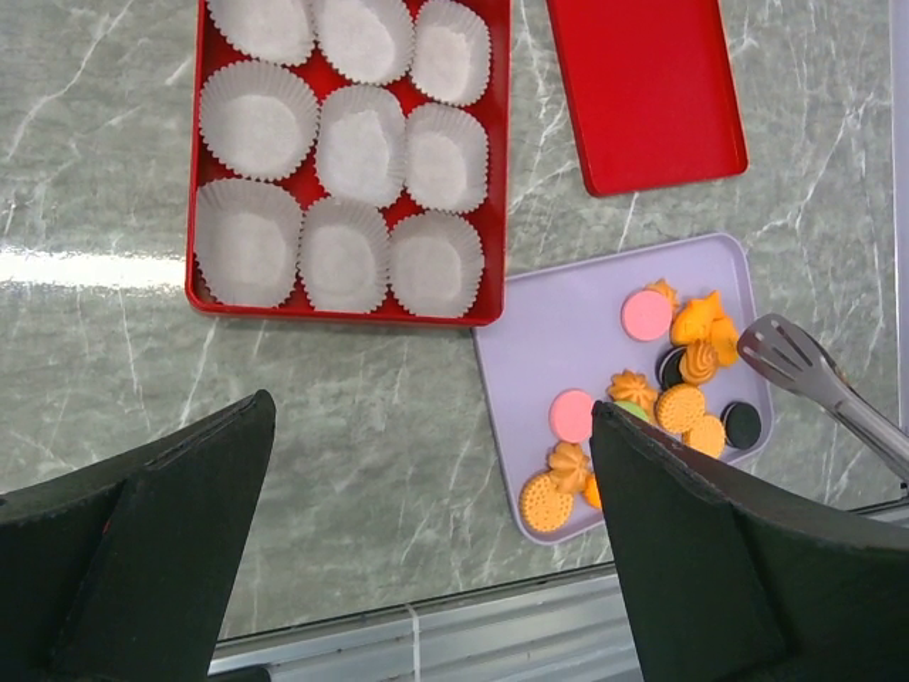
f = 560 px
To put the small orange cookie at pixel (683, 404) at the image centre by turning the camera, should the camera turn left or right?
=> right
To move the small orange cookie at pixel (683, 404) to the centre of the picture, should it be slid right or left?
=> left
